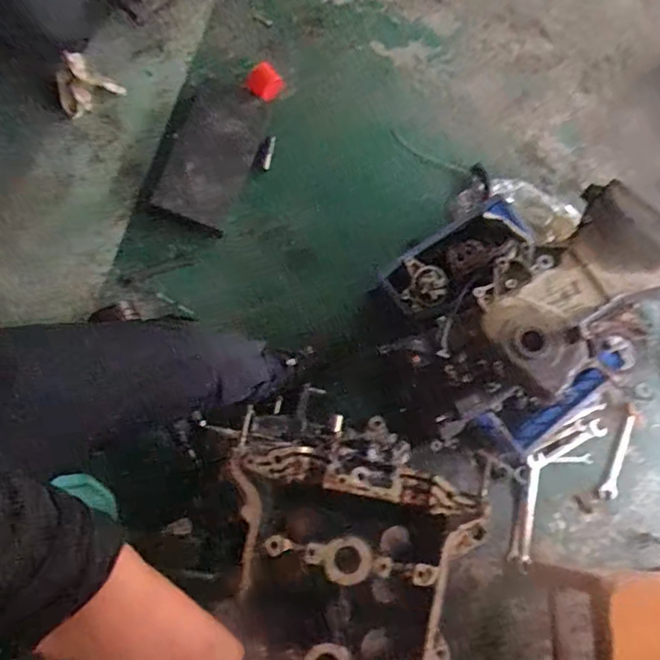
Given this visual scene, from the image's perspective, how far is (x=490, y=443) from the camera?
1.05 m

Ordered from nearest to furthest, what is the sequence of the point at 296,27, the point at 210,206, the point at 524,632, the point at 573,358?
the point at 573,358
the point at 524,632
the point at 210,206
the point at 296,27

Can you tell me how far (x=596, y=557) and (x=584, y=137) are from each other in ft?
3.23

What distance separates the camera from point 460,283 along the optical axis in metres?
1.00

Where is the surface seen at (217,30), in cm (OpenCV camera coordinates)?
(-23.9, -63.9, 114.9)

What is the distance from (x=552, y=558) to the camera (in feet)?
3.41

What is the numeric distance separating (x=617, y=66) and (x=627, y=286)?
0.76 metres

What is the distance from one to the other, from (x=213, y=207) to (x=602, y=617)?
1032 millimetres

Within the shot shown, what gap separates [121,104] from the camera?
3.698 feet

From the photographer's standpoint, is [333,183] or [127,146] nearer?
[127,146]

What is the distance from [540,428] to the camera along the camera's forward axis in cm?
107.7

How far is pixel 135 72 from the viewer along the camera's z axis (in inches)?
44.45

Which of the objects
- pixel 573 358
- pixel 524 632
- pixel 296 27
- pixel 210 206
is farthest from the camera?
pixel 296 27

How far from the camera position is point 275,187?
3.860 ft

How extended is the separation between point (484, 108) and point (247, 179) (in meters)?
0.56

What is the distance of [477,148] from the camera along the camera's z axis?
1247mm

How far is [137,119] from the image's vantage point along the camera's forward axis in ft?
3.64

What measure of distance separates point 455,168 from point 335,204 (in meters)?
0.29

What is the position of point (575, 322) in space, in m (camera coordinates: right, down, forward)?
(0.421, -0.012, 0.925)

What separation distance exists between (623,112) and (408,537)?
4.212 feet

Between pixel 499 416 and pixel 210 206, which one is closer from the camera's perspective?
pixel 499 416

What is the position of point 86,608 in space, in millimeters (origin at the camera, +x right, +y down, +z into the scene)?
(-134, 153, 296)

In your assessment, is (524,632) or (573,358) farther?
(524,632)
